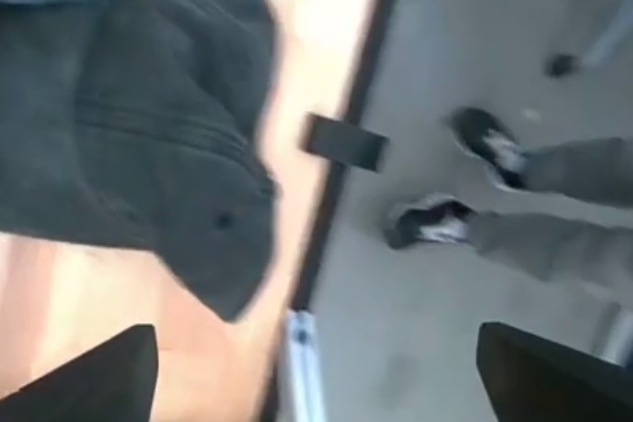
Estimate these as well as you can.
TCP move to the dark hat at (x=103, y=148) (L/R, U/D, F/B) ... left 87 mm, up 18 mm, forward 148 mm
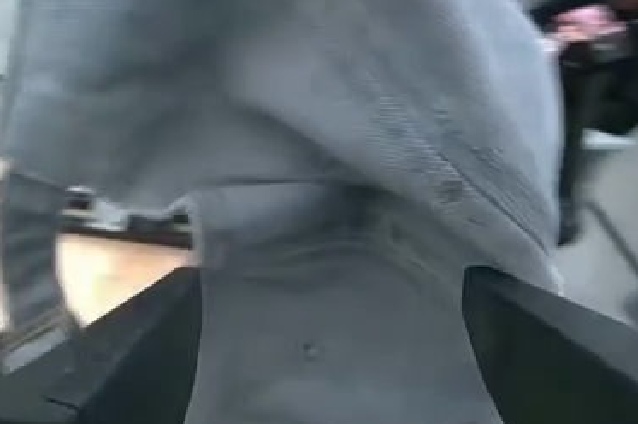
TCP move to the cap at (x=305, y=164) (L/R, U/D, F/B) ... left 3 mm, up 18 mm, forward 20 mm
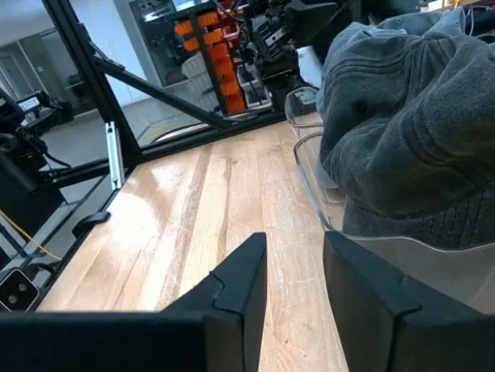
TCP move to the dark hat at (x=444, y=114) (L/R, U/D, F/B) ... right 72 mm, up 35 mm, forward 55 mm
